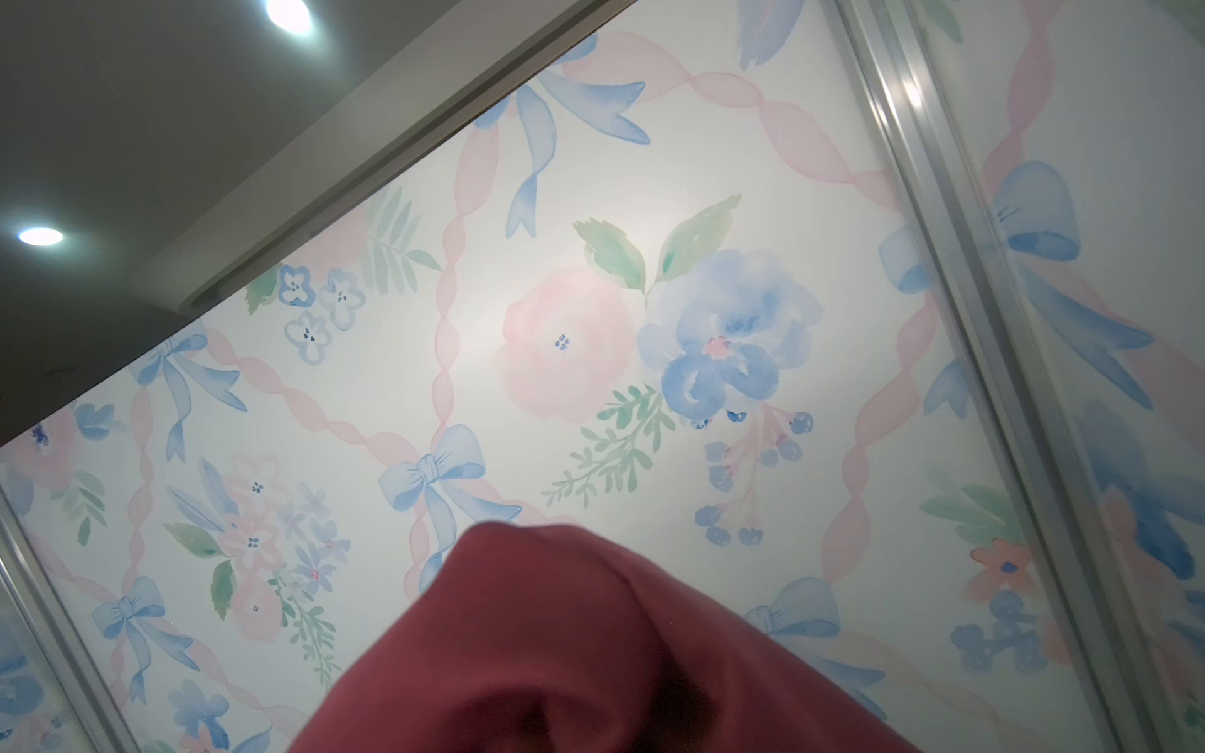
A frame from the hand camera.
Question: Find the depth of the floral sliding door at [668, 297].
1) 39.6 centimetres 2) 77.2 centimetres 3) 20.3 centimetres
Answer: 1

